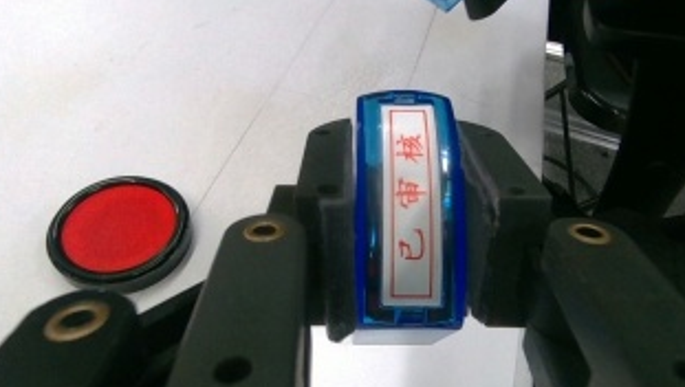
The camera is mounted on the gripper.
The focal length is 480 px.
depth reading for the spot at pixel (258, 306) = 6.3 centimetres
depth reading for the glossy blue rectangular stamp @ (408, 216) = 9.6 centimetres
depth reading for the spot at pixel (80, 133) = 31.0 centimetres
